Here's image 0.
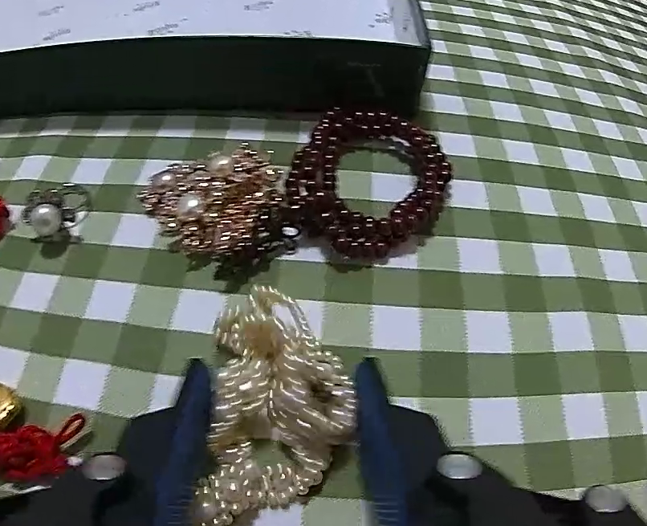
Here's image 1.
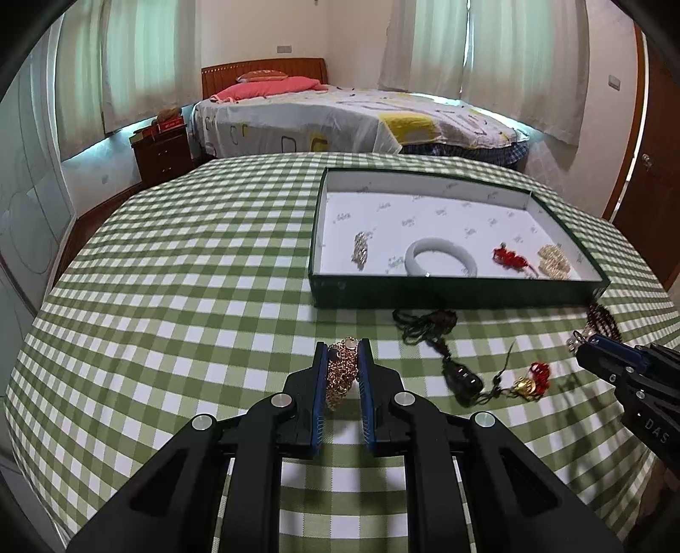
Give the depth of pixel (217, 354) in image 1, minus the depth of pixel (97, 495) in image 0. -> 96 millimetres
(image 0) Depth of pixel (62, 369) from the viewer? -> 127 millimetres
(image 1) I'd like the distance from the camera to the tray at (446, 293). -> 182 millimetres
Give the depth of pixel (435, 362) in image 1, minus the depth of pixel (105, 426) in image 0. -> 46 millimetres
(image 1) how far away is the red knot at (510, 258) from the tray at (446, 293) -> 115 millimetres
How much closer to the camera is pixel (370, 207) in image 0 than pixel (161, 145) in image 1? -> 1220 millimetres
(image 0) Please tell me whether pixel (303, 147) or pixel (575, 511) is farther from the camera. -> pixel (303, 147)
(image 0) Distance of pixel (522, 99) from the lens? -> 222 millimetres
